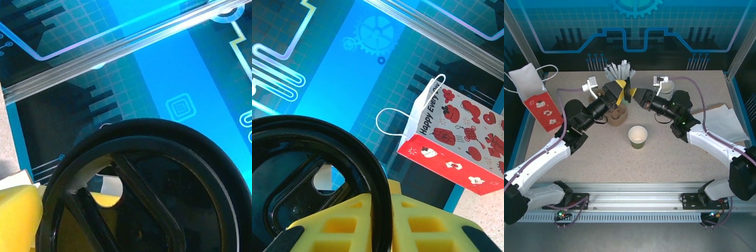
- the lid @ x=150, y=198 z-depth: 94 mm
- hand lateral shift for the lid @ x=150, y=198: left 6 mm
